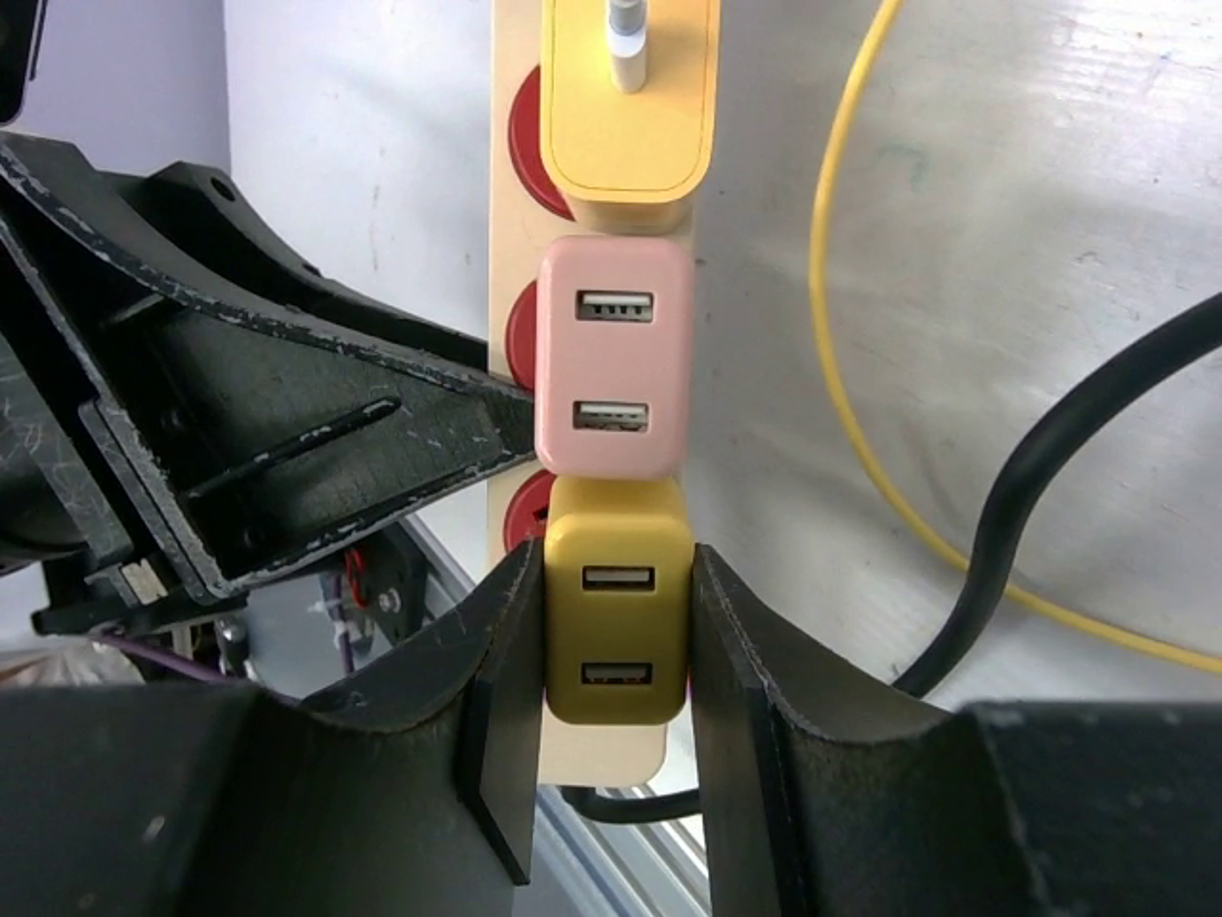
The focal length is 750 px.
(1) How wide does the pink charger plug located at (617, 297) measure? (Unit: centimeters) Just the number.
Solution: 2.5
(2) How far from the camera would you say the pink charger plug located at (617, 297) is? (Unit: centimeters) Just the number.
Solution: 12.3
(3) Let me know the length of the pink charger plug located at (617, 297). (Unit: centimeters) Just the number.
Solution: 4.0
